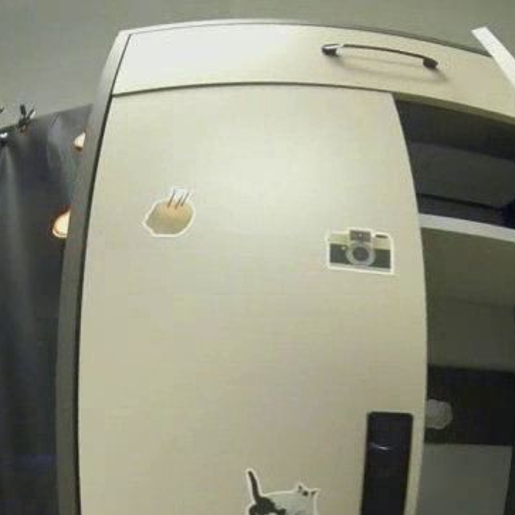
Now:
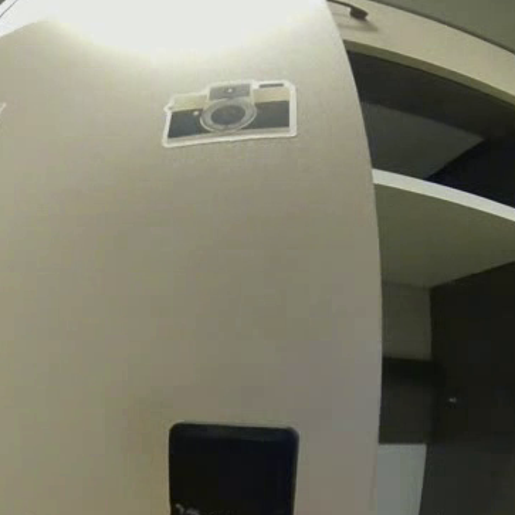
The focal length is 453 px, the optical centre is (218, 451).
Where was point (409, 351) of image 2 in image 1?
[500, 364]
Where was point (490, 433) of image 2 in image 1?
out of view
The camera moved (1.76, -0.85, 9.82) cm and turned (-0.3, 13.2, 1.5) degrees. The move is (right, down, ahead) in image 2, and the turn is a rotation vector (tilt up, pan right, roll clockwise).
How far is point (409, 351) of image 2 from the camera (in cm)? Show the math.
Same point in image 1: (500, 364)
Lens distortion: too large to triangulate
Depth by eye ≈ 53.5 cm
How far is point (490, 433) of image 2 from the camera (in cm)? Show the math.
Same point in image 1: out of view, so can't triangulate
Depth by eye ≈ 42.3 cm
